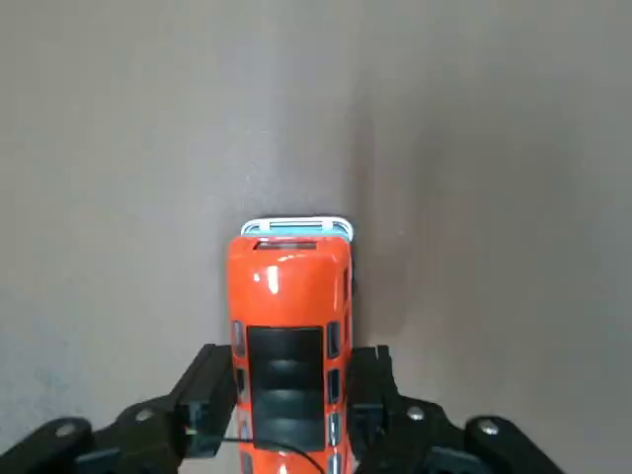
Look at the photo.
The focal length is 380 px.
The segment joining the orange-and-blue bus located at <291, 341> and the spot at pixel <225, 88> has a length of 11.6 cm.
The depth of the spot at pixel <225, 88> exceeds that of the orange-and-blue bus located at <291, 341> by 3.9 cm.
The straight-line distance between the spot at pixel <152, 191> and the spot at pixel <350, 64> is 10.9 cm.
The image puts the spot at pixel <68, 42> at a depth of 17.4 cm.
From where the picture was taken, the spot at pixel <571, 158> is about 16.8 cm away.
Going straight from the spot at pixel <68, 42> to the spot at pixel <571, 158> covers 23.4 cm.
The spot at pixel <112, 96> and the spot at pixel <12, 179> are 6.7 cm apart.
